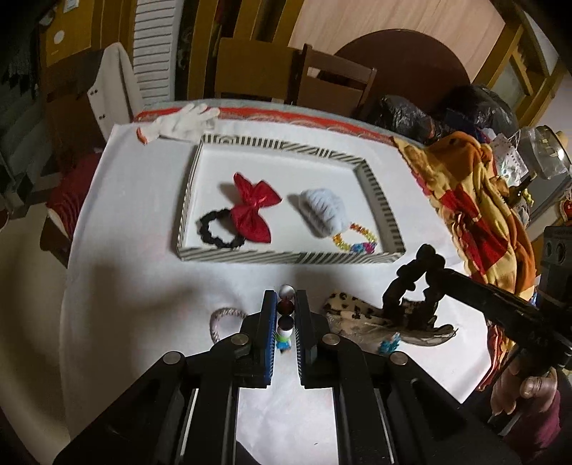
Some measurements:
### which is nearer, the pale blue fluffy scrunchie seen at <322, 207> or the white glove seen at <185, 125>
The pale blue fluffy scrunchie.

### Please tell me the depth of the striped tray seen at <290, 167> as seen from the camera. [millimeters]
395 millimeters.

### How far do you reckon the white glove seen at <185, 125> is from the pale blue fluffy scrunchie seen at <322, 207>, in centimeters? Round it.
34 centimeters.

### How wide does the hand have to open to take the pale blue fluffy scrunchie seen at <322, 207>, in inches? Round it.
2 inches.

